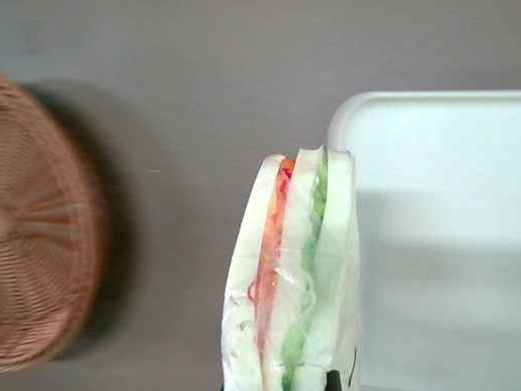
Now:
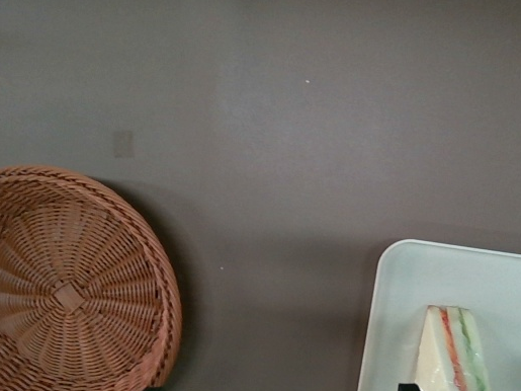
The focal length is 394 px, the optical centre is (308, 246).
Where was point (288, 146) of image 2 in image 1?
[212, 2]
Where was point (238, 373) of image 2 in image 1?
[187, 301]
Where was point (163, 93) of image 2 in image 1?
out of view
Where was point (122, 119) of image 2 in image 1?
[29, 3]
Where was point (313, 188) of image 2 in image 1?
[246, 53]
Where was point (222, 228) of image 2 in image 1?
[149, 122]
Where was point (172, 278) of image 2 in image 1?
[78, 174]
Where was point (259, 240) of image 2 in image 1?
[192, 131]
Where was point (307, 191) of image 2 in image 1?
[240, 58]
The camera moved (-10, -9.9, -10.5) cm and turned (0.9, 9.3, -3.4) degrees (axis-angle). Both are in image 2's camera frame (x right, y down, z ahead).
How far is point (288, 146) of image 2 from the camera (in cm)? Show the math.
In image 1: (212, 2)
Lens distortion: small
With the camera's turn undone = (212, 2) rotated by (-0.9, -9.3, 3.4) degrees = (158, -9)
Disparity in y = -9 - 146 = -155 px
Pixels from centre = -9 - 246 = -255 px
Depth = (focal length * move down - pixels from centre * move ahead) / disparity = (394 * (-9.9) - (-255) * (-10.5)) / (-155) = (-3900.6 - 2677.5) / (-155) = -6578.1 / (-155) = 42.4 cm
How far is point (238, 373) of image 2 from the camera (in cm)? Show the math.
In image 1: (187, 301)
Lens distortion: small
With the camera's turn undone = (187, 301) rotated by (-0.9, -9.3, 3.4) degrees = (109, 302)
Disparity in x = 109 - 238 = -129 px
Pixels from centre = 109 - 308 = -199 px
Depth = (focal length * move right - pixels from centre * move ahead) / disparity = (394 * (-10) - (-199) * (-10.5)) / (-129) = (-3940 - 2089.5) / (-129) = -6029.5 / (-129) = 46.7 cm
